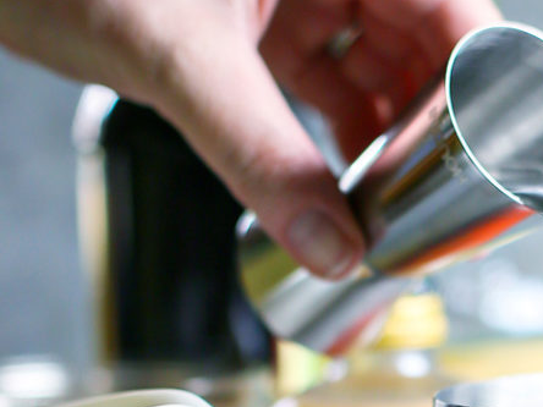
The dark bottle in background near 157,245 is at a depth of 75 cm.
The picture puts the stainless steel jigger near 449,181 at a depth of 55 cm.
